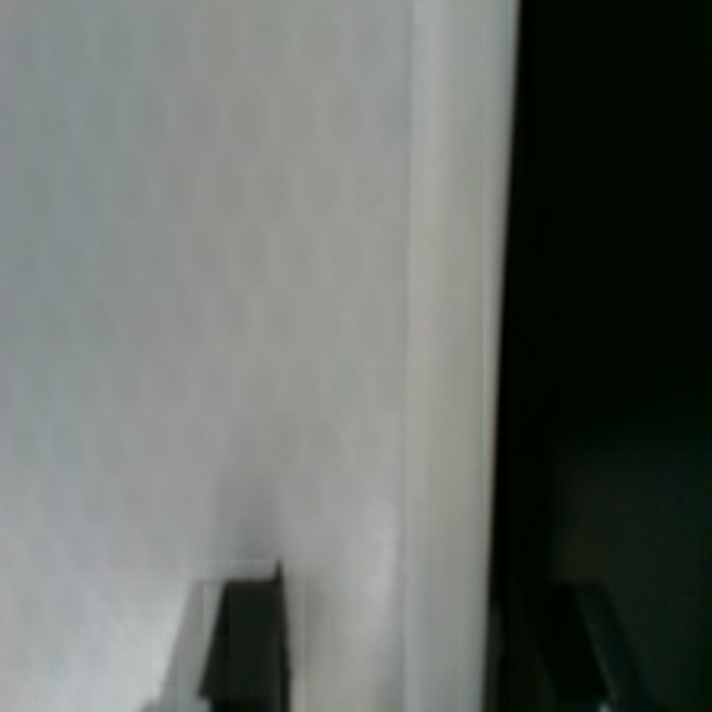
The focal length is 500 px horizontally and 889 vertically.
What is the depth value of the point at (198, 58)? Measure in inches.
3.0 in or so.
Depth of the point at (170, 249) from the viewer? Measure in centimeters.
I'd estimate 8.3 cm.
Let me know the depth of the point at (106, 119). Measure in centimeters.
7.9 cm, roughly.
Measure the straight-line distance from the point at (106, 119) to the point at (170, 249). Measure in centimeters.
Best guess: 1.4 cm.
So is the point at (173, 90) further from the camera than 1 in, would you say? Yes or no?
Yes.
